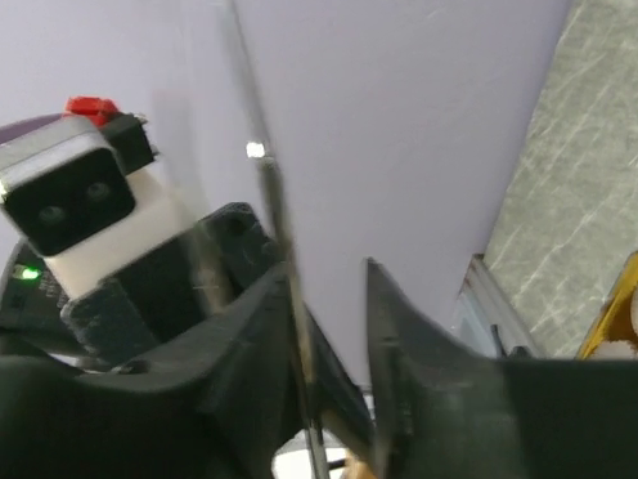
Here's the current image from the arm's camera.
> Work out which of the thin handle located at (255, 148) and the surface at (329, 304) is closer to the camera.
The thin handle located at (255, 148)
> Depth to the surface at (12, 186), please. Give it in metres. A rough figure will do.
0.17 m
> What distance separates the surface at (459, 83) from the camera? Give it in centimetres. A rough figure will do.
67 cm
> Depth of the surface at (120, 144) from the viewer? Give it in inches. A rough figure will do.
8 in
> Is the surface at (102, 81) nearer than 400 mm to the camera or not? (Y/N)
N
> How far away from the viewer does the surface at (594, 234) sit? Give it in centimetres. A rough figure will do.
53 cm
